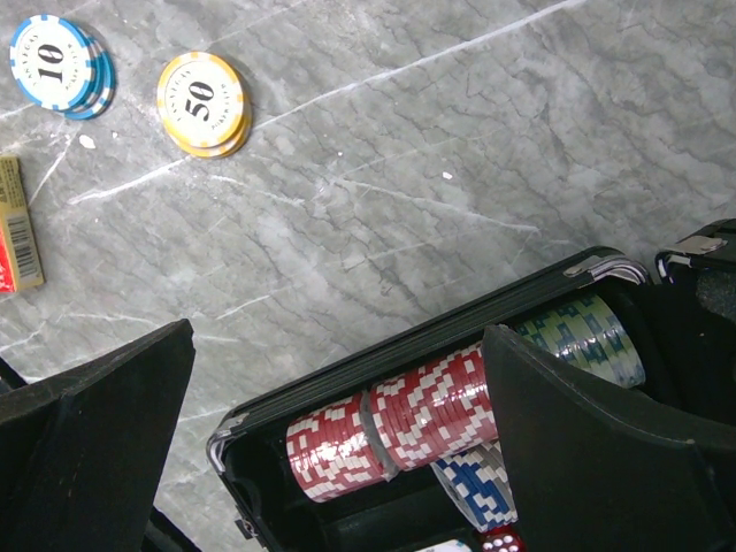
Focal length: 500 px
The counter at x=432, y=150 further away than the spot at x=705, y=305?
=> Yep
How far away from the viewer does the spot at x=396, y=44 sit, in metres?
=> Its depth is about 0.209 m.
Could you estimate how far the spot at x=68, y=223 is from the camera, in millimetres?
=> It's about 248 mm away.
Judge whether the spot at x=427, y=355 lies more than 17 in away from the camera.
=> Nope
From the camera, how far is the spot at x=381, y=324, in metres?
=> Its depth is about 0.244 m.
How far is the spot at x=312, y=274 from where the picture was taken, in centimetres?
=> The camera is 24.1 cm from the spot at x=312, y=274.
